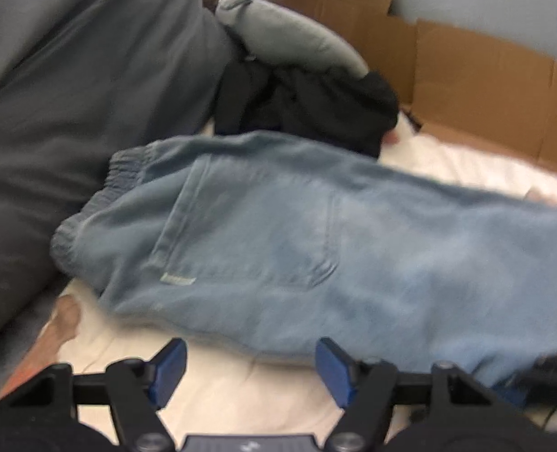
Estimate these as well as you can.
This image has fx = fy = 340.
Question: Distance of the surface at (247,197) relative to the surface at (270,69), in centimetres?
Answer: ~22.4cm

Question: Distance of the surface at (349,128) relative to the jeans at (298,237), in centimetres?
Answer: ~16.8cm

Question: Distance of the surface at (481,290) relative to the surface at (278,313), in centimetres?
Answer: ~17.5cm

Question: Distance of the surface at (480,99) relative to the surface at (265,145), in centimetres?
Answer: ~48.0cm

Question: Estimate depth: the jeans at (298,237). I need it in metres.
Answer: I'd estimate 0.291m.

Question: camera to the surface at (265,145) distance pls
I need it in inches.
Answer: 14.1in or so.

